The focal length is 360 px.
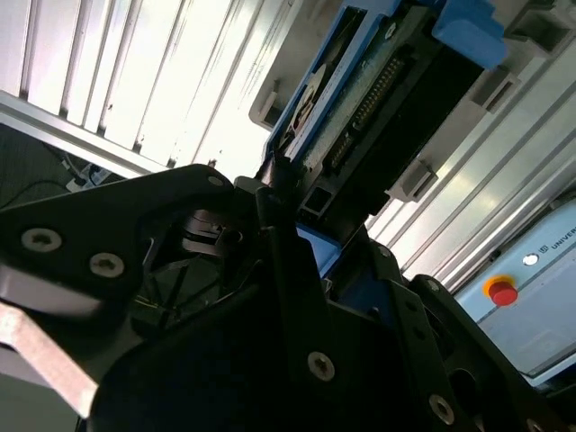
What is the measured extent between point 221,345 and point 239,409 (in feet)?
0.041

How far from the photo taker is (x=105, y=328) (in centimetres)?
6.6

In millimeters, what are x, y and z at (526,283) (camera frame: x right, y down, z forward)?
(297, 86, 436)

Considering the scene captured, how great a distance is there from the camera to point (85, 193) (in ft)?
0.265

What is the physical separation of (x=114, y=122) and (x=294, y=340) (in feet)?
1.250

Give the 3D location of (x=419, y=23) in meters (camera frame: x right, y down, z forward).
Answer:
(0.036, -0.051, 0.094)

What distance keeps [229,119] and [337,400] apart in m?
0.347

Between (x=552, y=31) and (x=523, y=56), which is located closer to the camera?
(x=552, y=31)

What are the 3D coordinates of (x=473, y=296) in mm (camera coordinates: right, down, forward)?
(238, 104, 449)

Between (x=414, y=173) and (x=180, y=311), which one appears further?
(x=180, y=311)

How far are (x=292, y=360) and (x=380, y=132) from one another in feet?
0.238

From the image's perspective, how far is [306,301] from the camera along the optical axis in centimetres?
7.8

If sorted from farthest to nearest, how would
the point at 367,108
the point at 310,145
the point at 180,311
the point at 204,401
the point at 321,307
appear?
the point at 180,311 → the point at 310,145 → the point at 367,108 → the point at 321,307 → the point at 204,401

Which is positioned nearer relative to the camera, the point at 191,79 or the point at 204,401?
the point at 204,401

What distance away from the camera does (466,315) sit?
0.110 meters

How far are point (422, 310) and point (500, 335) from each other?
49.1cm

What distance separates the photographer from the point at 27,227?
66mm

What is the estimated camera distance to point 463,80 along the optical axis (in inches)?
3.85

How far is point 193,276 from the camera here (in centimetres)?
151.2

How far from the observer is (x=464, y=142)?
1.241ft

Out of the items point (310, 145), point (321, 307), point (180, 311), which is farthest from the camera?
point (180, 311)

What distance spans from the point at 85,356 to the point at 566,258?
1.675ft

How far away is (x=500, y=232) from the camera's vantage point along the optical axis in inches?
17.20
